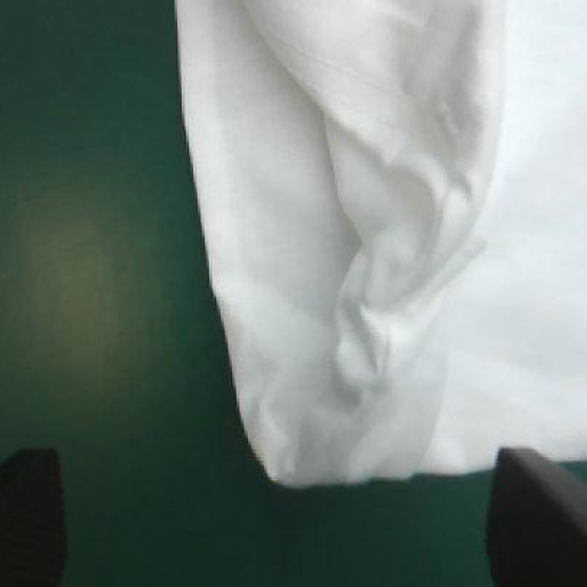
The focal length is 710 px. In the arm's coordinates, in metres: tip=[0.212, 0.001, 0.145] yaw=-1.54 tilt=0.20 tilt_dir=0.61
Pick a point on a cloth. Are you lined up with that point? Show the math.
Cloth: at (400, 349)
Going straight down, the gripper lands at: (304, 391)
Error right in the image ≈ 0.022 m
Error up in the image ≈ 0.016 m
Image right, in the arm's axes = (cos(yaw), sin(yaw)) = (cos(-1.54), sin(-1.54)) = (0.031, -1.000)
Image up, in the arm's axes = (-sin(yaw), cos(yaw)) = (1.000, 0.031)
Move = error right × image right + error up × image up = 0.022 × (0.031, -1.000) + 0.016 × (1.000, 0.031) = (0.017, -0.022) m
New position = tip + move = (0.212, 0.001) + (0.017, -0.022) = (0.229, -0.021) m
Distance to move = √(0.017² + (-0.022)²) = 0.028 m
Lined up (within 0.02 m)? 0.028 ≥ 0.02, so no
